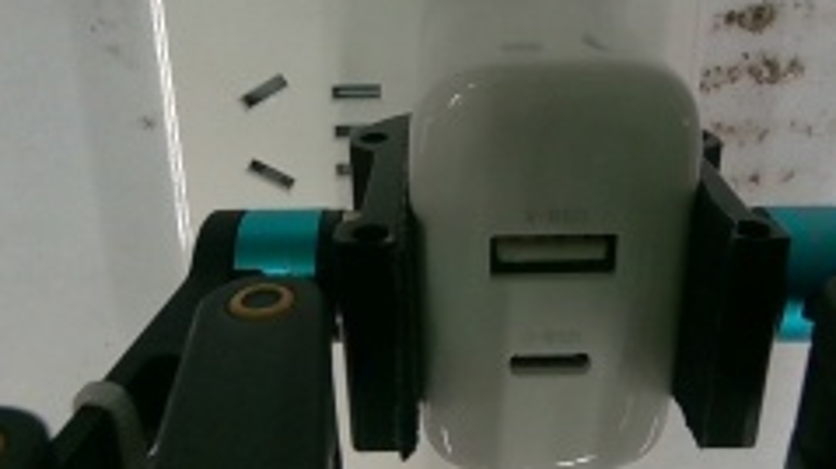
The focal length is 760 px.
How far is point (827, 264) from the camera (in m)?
0.088
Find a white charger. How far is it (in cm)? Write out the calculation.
Location: (554, 152)
Endpoints: (417, 216), (684, 246)
Span in the image = sqrt((684 - 417)^2 + (246 - 216)^2) = 269 px
Physical span ≈ 3.2 cm
Distance = focal length * physical span / span in the image = 760 * 3.2 / 269 = 9.0 cm
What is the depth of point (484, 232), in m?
0.087
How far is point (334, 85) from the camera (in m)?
0.122
